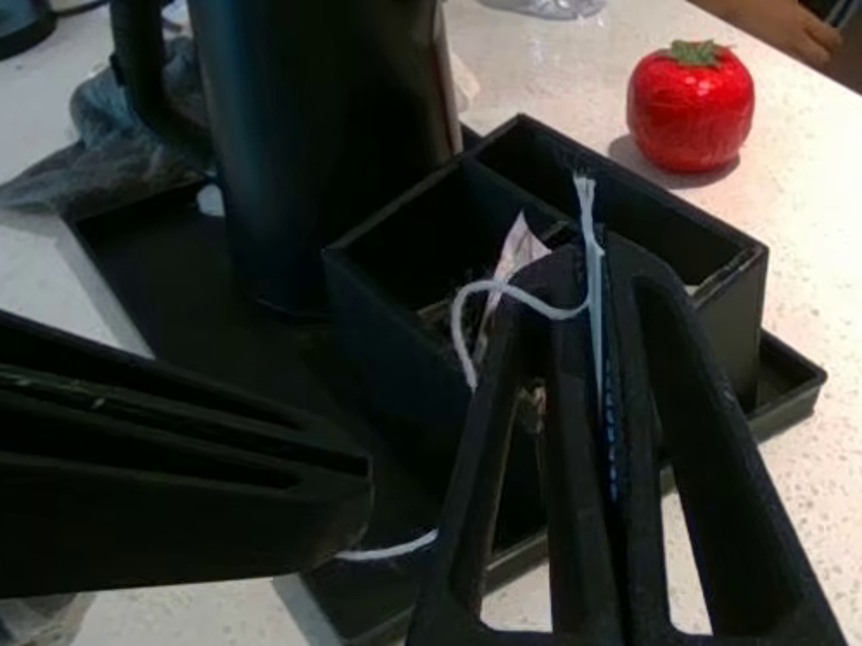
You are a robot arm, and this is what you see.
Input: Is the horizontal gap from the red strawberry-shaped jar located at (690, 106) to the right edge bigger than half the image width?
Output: no
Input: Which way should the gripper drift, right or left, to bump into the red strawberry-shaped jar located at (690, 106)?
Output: right
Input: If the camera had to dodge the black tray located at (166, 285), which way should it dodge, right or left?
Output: right
